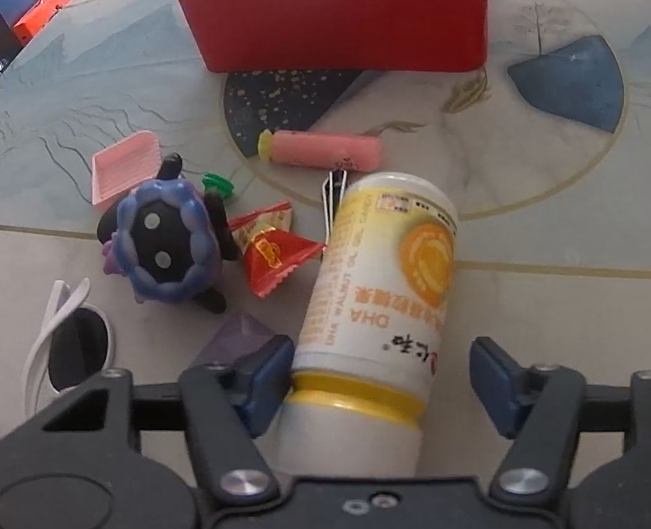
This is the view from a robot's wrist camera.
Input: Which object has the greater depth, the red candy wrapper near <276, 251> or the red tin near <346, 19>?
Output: the red tin
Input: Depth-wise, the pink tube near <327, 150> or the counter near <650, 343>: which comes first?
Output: the counter
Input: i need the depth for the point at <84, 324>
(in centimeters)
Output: ~20.7 centimeters
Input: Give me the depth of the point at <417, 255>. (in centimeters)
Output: ~13.6 centimeters
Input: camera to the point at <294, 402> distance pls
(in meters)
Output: ~0.113 meters
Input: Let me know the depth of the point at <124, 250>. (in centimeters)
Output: ~17.0 centimeters
